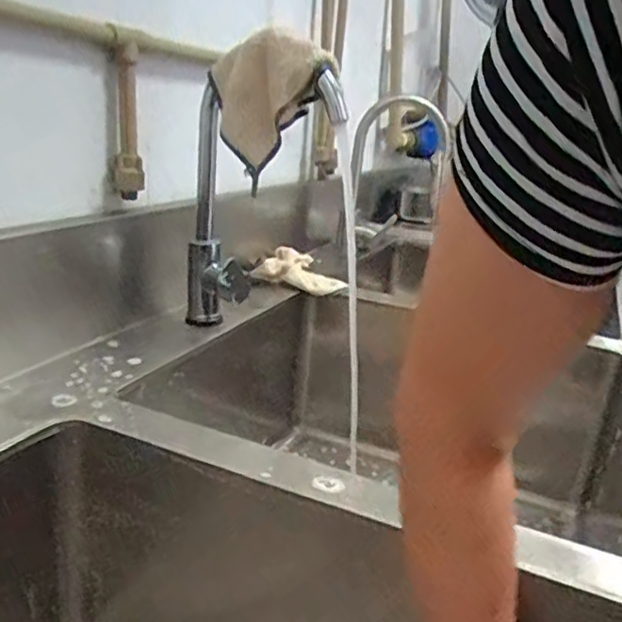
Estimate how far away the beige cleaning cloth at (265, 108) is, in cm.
72.5
